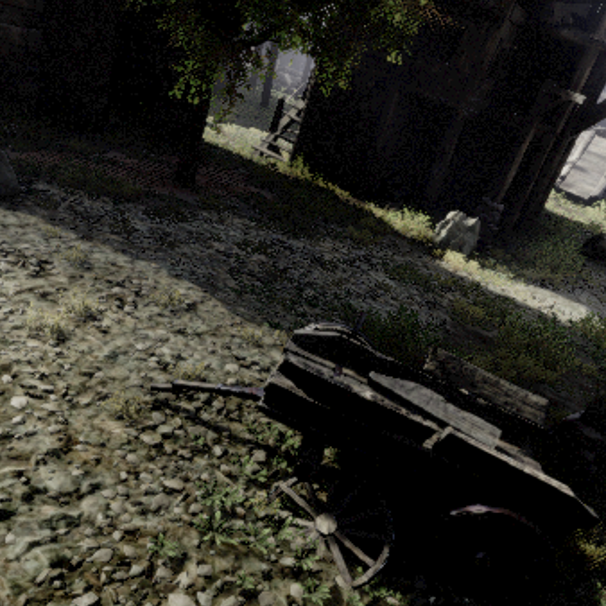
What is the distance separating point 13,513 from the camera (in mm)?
4074

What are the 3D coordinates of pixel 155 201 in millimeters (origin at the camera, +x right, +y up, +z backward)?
(-3302, 2167, -12915)

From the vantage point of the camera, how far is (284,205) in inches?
612

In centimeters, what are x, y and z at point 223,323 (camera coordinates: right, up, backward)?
(-119, -34, -838)

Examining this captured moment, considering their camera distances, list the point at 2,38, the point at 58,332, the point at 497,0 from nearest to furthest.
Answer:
1. the point at 58,332
2. the point at 2,38
3. the point at 497,0

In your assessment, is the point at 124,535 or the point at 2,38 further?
the point at 2,38

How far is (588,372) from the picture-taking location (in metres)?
11.8

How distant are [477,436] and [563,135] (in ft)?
61.7

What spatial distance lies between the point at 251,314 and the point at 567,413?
5481 mm

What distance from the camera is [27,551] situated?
3817 mm

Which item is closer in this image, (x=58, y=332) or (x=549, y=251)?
(x=58, y=332)

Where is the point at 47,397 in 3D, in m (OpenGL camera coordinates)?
(-2.52, -0.94, -5.49)

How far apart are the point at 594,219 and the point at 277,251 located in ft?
80.3

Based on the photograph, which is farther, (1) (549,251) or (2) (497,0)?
(1) (549,251)

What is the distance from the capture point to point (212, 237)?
1171 cm

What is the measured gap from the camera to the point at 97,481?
4.67 m

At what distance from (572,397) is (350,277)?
4.93m

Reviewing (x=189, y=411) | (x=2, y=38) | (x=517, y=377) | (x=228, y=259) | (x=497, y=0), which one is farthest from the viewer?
(x=497, y=0)

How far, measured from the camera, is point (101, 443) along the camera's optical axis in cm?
512

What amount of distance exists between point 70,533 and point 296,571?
5.91 ft

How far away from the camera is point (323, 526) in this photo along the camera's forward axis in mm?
4876

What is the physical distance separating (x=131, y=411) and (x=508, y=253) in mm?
17763

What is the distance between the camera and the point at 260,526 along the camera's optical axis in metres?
4.84
